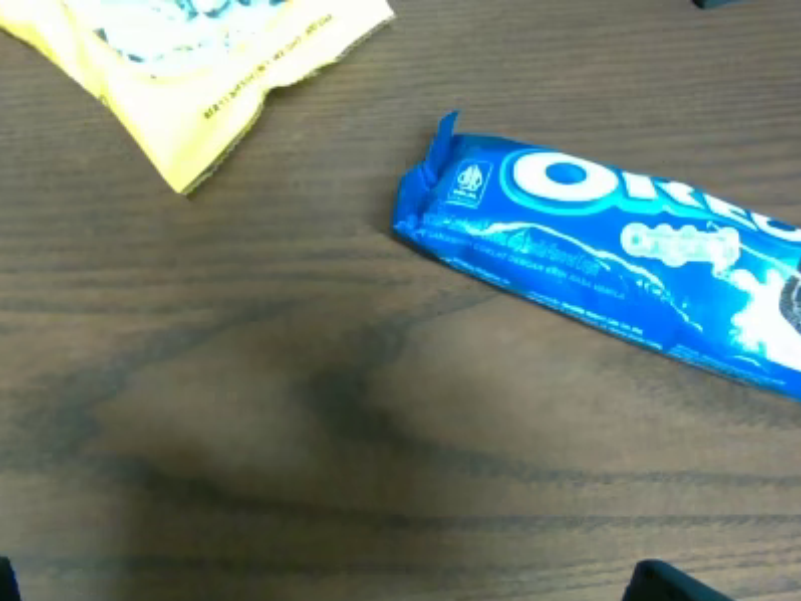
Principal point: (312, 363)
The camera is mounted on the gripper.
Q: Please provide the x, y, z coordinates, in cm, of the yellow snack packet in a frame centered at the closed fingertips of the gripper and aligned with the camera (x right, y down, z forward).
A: -4.4, -13.6, 12.6
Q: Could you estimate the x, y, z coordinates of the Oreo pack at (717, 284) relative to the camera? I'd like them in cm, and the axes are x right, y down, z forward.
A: 11.2, -2.2, 18.0
